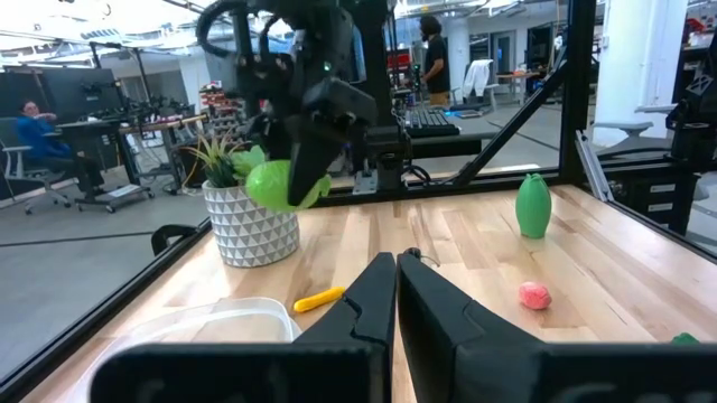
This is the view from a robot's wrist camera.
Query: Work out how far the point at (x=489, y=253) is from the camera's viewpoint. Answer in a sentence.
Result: That's 0.50 metres.
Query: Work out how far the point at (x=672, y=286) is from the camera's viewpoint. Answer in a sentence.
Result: That's 0.39 metres.
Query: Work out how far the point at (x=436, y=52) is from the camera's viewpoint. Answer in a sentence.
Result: That's 4.21 metres.
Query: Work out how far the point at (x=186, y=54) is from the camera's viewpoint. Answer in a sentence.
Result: That's 4.60 metres.
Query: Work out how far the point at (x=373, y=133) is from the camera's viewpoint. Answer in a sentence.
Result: That's 0.70 metres.
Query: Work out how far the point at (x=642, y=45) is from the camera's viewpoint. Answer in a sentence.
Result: That's 2.95 metres.
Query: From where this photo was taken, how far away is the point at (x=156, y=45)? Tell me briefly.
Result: 4.53 metres.
